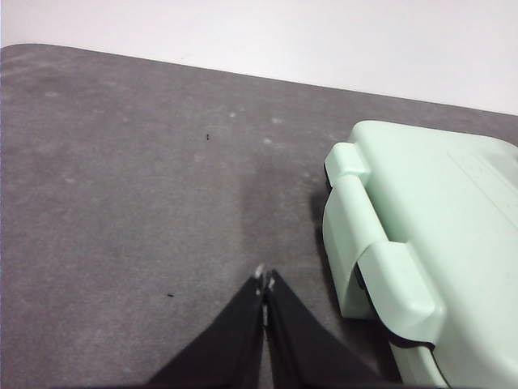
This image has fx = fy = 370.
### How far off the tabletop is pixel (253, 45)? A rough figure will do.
5 cm

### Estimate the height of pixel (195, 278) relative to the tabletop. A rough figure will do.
0 cm

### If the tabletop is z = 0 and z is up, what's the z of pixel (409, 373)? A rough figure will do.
3 cm

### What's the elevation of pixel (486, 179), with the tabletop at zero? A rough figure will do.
9 cm

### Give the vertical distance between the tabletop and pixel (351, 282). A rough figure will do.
4 cm

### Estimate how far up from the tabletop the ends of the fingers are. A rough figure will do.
11 cm

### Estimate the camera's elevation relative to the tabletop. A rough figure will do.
20 cm

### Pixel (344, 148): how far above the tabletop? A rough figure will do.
8 cm

